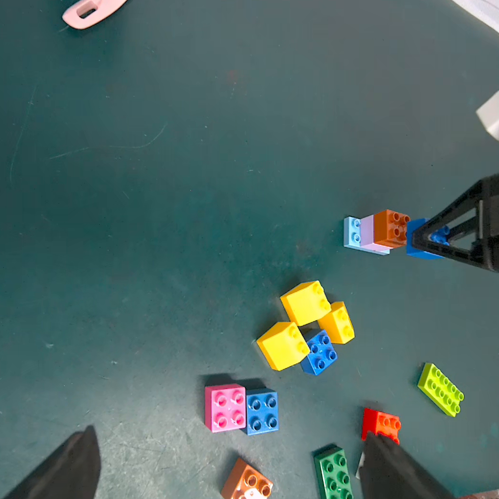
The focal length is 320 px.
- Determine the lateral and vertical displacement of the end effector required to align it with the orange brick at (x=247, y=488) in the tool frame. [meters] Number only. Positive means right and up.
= [+0.013, -0.185]
